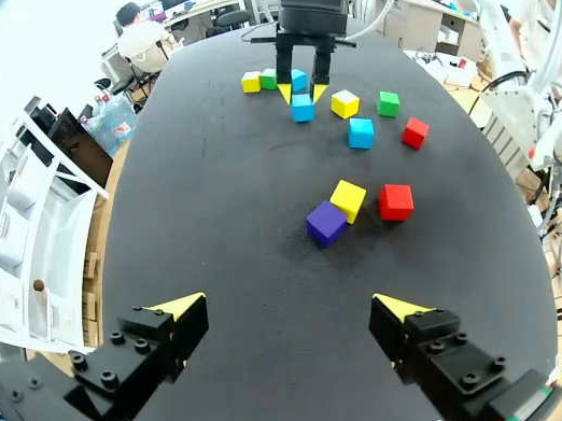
Find the real distance, not the image one, between the purple cube located at (326,222) and the yellow cube located at (250,83). About 30.7 cm apart.
How do the purple cube located at (326,222) and the yellow cube located at (250,83) compare, which is closer to the camera? That's the purple cube.
I want to know how far the spot at pixel (101,155) is from the camera. Close to 139.8 cm.
Depth estimate for the spot at pixel (206,360), please. The camera is 19.2 cm from the spot at pixel (206,360).
How much extra distance from the camera does the spot at pixel (366,95) have compared with the spot at pixel (202,267)? That's about 10.2 cm.
Camera-to-spot at pixel (370,94) range? About 34.5 cm.
Camera distance of the spot at pixel (274,137)? Roughly 32.0 cm.
Give the depth of the spot at pixel (132,194) relative to the camera. Estimated at 31.5 cm.
